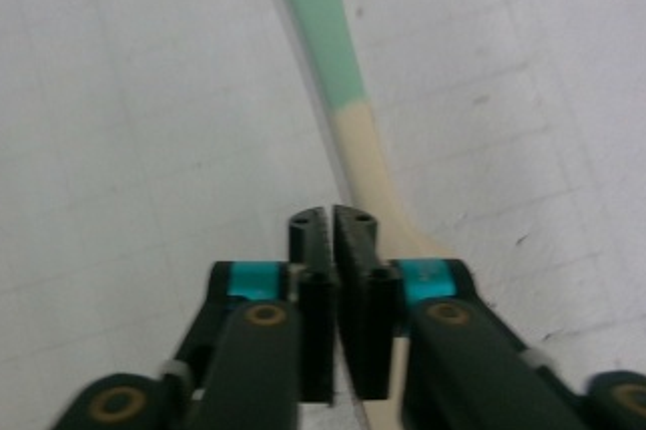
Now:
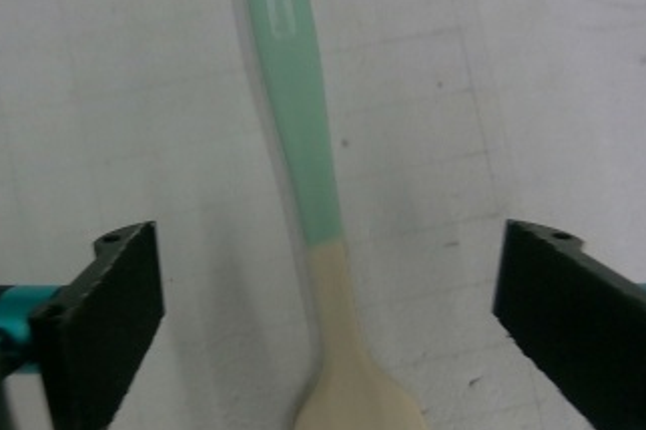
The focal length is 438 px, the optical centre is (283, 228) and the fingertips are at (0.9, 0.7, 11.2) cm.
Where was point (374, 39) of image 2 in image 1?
out of view
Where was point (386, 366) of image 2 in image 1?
[426, 232]
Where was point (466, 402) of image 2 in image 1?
[515, 262]
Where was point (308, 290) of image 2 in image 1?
[337, 159]
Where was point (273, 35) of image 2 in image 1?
out of view
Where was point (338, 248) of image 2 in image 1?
[362, 110]
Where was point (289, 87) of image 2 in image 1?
out of view
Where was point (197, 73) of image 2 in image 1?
out of view
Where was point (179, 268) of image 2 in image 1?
[206, 154]
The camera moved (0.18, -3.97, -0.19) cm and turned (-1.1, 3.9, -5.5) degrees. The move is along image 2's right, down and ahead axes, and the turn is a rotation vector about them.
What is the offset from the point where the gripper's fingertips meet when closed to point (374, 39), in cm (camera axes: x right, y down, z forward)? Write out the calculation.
Same point in image 1: out of view, so can't triangulate
Depth by eye ~ 13.3 cm
Right of the camera = (x - centre x) * depth / focal length = (374 - 283) * 13.3 / 438 = 2.8 cm
Down from the camera = (y - centre y) * depth / focal length = (39 - 228) * 13.3 / 438 = -5.7 cm
From the fingertips = (right, down, depth) - fingertips = (2.8, -5.7, 13.3) - (0.9, 0.7, 11.2) = (1.9, -6.4, 2.1) cm
Between the fingers? no
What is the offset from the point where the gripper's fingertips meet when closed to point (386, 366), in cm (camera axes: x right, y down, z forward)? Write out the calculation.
Same point in image 1: (426, 232)
Lens distortion: small
Without the rotation = (426, 232) rotated by (1.1, -3.9, 5.5) degrees = (393, 236)
Parallax in y = 236 - 366 = -130 px
Pixels from centre = 236 - 228 = 8 px
Depth = (focal length * move down - pixels from centre * move ahead) / parallax = (438 * (-3.97) - 8 * (-0.19)) / (-130) = (-1738.86 - (-1.52)) / (-130) = -1737.34 / (-130) = 13.4 cm
Right of the camera = (x - centre x) * depth / focal length = (386 - 283) * 13.4 / 438 = 3.2 cm
Down from the camera = (y - centre y) * depth / focal length = (366 - 228) * 13.4 / 438 = 4.2 cm
From the fingertips = (right, down, depth) - fingertips = (3.2, 4.2, 13.4) - (0.9, 0.7, 11.2) = (2.3, 3.5, 2.2) cm
Between the fingers? no
